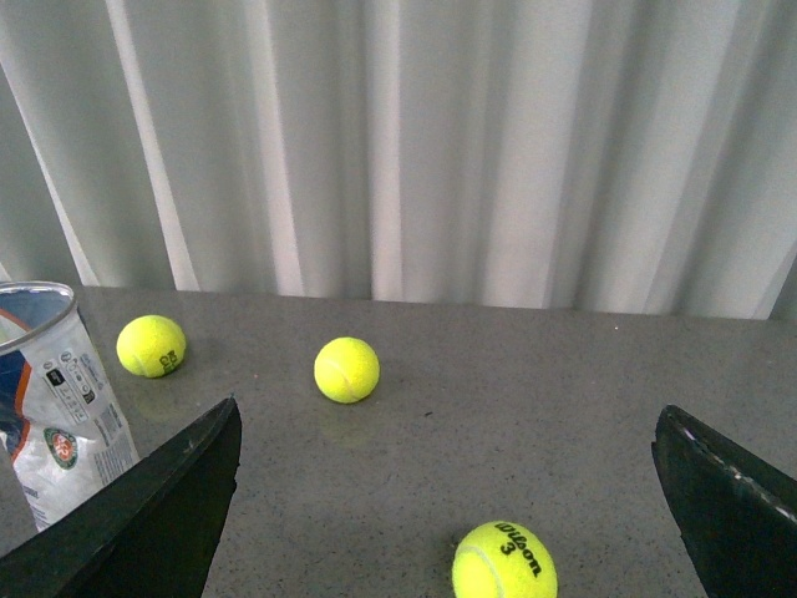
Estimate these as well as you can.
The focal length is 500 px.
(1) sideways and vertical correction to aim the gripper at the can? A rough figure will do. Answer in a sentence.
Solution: To face the can head-on, the hand should translate 19 centimetres to the left and 12 centimetres down.
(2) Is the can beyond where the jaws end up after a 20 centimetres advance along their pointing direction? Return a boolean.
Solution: False
